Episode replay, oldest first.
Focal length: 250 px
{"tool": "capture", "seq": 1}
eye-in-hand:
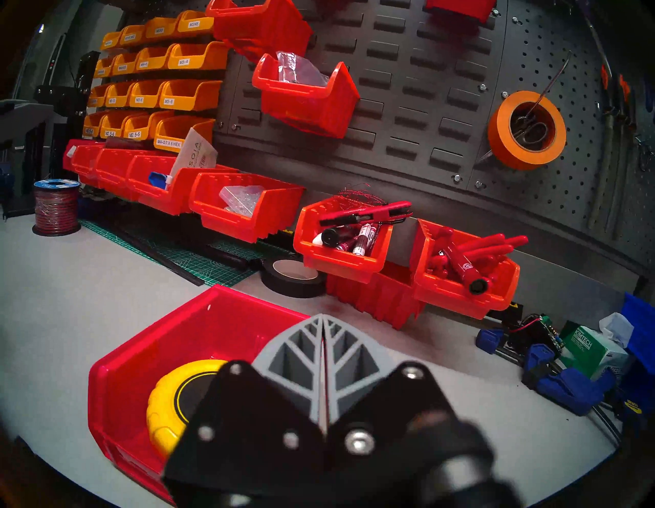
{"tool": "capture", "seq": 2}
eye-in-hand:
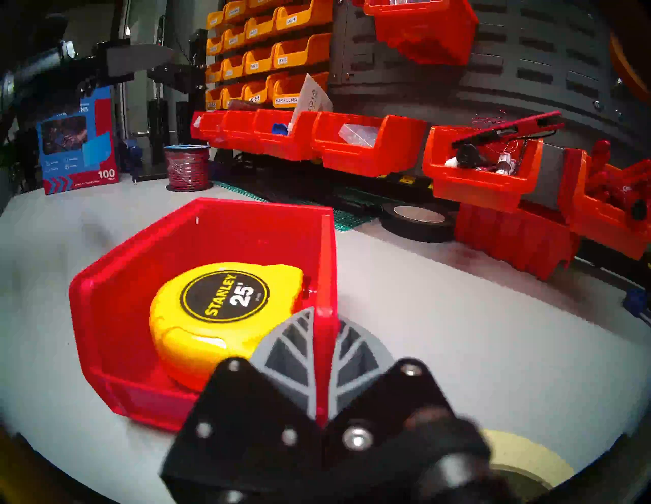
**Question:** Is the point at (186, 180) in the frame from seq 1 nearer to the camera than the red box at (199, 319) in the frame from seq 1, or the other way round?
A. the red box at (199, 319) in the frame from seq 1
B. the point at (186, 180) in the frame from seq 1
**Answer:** A. the red box at (199, 319) in the frame from seq 1

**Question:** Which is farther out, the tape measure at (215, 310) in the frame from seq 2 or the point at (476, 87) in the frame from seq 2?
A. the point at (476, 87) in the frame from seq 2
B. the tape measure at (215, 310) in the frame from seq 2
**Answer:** A. the point at (476, 87) in the frame from seq 2

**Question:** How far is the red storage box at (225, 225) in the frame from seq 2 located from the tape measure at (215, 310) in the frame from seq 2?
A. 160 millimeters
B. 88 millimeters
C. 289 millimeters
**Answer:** B. 88 millimeters

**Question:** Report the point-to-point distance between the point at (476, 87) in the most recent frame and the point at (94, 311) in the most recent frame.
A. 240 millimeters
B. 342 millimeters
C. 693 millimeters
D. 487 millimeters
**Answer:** D. 487 millimeters

